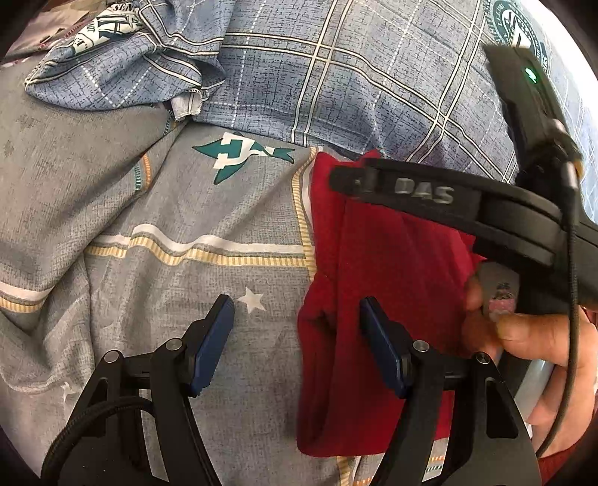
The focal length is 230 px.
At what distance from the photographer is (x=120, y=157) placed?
13.9 centimetres

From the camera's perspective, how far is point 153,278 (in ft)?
0.38

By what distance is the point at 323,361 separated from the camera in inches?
4.52

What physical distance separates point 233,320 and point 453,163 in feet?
0.95

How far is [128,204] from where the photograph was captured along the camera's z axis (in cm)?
13.8

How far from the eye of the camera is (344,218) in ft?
0.51

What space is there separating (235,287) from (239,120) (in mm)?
198

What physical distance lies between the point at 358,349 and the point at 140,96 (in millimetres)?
257

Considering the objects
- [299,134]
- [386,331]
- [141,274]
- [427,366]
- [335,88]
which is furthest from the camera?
[299,134]

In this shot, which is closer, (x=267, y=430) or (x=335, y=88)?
(x=267, y=430)

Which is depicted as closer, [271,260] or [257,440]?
[257,440]

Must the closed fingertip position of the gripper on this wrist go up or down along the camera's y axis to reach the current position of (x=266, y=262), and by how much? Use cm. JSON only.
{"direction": "up", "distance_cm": 2.4}

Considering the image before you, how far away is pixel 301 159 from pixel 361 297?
13.1 cm

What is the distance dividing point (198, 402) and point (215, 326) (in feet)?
0.16

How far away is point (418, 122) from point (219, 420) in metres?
0.31

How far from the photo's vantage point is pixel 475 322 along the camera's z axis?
9.2 centimetres

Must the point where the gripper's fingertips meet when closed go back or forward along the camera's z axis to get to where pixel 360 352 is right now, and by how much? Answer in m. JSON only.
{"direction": "back", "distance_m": 0.026}

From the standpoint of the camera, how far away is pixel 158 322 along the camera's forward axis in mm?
105

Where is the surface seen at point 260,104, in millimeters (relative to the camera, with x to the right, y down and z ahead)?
(-39, -160, 226)

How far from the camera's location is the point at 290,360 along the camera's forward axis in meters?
0.12

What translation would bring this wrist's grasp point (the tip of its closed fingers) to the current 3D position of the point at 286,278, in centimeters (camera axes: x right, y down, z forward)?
(-0.5, -1.4, 1.5)

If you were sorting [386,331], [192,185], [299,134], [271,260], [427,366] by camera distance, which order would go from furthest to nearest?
[299,134] → [192,185] → [271,260] → [386,331] → [427,366]

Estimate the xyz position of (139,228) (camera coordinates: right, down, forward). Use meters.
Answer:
(-0.100, -0.011, 0.124)

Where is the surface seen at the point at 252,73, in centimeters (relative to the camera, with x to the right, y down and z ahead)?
(-4.5, -18.2, 19.3)

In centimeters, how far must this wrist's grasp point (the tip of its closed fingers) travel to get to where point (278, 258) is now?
3.5

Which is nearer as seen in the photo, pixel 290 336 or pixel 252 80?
pixel 290 336

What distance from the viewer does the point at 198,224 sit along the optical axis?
147 mm
